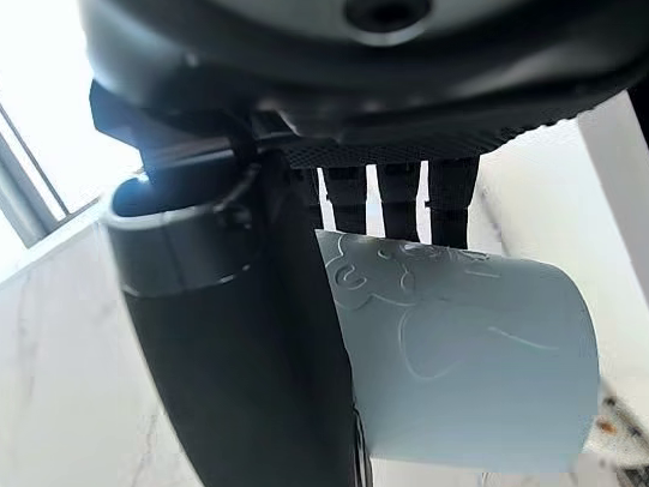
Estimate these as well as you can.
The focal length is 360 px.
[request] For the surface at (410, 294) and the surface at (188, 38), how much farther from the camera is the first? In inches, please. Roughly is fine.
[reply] approx. 2 inches
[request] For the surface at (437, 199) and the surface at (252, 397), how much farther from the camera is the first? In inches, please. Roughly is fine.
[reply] approx. 3 inches
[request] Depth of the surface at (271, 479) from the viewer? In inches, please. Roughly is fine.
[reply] approx. 3 inches
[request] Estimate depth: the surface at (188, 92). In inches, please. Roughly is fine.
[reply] approx. 2 inches
